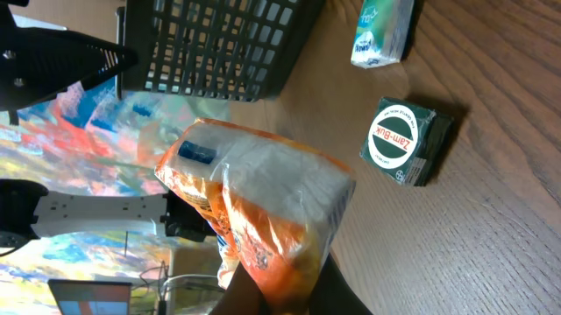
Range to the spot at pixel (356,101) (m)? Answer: Maybe 0.340 meters.
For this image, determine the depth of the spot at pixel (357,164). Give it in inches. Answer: Roughly 12.7 inches from the viewpoint.
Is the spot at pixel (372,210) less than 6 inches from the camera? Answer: No
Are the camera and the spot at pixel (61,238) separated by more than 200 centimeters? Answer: No
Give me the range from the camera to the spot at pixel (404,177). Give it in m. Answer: About 0.230 meters.
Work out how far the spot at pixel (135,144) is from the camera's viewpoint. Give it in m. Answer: About 1.110 meters.
